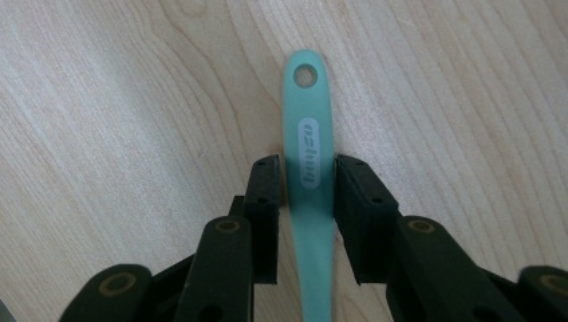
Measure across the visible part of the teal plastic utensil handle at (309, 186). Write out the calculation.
Physical size ≈ 1.4 cm
Opposite edges: (288, 187), (334, 185)
Apparent size = √((334 - 288)² + (187 - 185)²) = 46 px
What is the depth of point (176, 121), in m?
0.107
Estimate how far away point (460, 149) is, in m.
0.107
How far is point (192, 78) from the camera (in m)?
0.104
